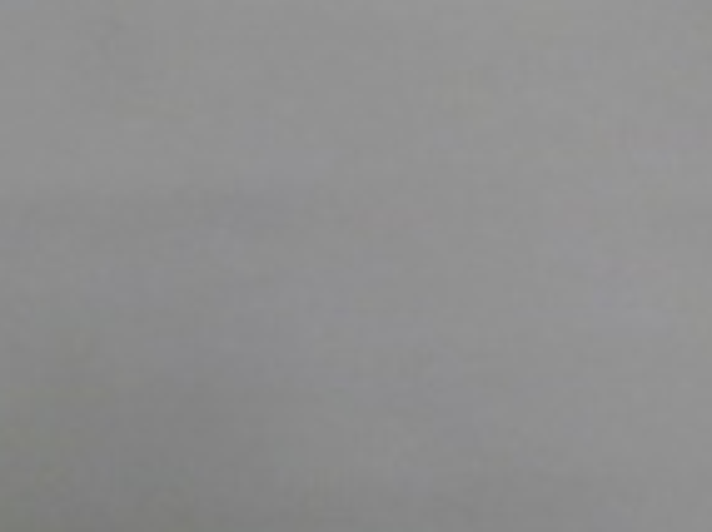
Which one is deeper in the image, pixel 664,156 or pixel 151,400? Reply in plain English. Pixel 664,156.
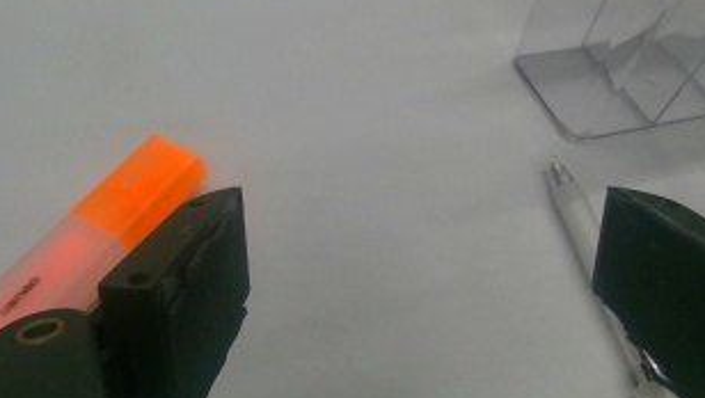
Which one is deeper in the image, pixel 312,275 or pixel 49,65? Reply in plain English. Pixel 49,65.
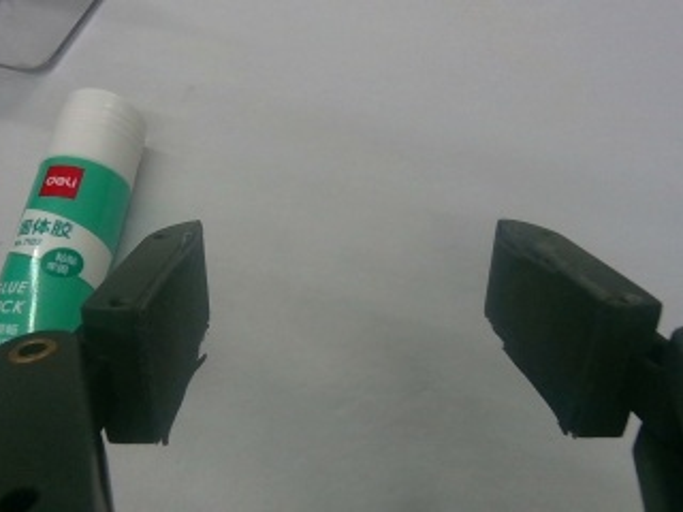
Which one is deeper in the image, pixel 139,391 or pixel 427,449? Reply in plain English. Pixel 427,449.
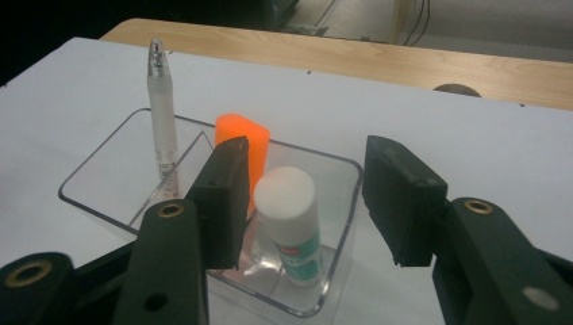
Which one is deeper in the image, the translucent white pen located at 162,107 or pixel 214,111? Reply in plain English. Pixel 214,111.
